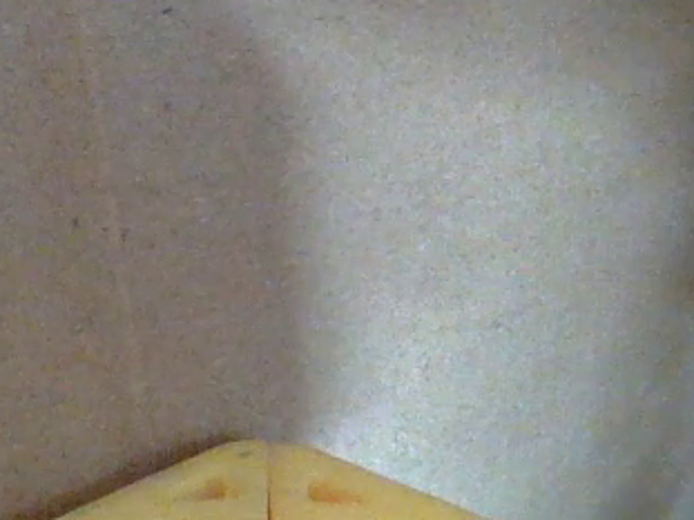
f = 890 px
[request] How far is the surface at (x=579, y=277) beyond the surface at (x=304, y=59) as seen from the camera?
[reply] 56 millimeters.
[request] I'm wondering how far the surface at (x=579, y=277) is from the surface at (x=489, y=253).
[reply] 27 millimeters.
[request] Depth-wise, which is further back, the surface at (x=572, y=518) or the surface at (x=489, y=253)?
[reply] The surface at (x=572, y=518).
